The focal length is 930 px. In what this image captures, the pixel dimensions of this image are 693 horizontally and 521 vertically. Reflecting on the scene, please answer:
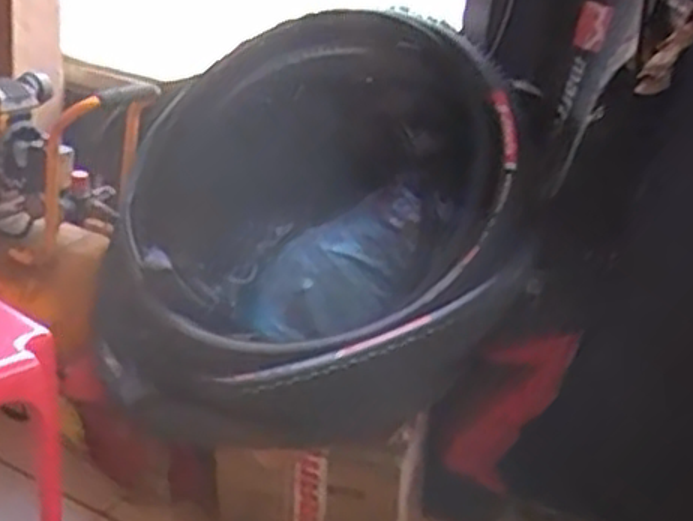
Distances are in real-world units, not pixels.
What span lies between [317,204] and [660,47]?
61.8 cm

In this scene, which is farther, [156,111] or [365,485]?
[156,111]

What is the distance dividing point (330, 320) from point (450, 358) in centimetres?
18.1

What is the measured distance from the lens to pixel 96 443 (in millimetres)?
1603

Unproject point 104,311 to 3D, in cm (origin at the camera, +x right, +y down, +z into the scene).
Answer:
(-39.8, 8.4, 152.6)

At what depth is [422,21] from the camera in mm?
1481

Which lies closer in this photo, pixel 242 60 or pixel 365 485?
pixel 365 485

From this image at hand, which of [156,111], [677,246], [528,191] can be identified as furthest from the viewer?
[156,111]

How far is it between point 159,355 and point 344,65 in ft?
1.866

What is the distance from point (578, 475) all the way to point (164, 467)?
762 millimetres

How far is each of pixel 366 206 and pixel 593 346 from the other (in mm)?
451

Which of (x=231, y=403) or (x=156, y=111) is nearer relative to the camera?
(x=231, y=403)

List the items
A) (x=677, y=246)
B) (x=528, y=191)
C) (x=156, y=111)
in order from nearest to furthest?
(x=677, y=246), (x=528, y=191), (x=156, y=111)

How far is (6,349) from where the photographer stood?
1.162m

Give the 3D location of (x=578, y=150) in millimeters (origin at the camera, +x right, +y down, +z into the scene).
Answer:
(346, -164, 1405)

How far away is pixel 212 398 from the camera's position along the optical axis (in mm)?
1381

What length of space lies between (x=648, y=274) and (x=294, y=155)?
0.618 m

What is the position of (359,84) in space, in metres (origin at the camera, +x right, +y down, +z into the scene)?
(0.021, -0.293, 1.552)

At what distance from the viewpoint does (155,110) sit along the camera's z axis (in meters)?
1.635

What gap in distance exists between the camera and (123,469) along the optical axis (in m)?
1.574

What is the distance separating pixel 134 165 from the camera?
1.647 m

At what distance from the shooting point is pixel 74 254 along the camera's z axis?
1.675m

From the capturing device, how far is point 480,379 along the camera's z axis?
59.65 inches
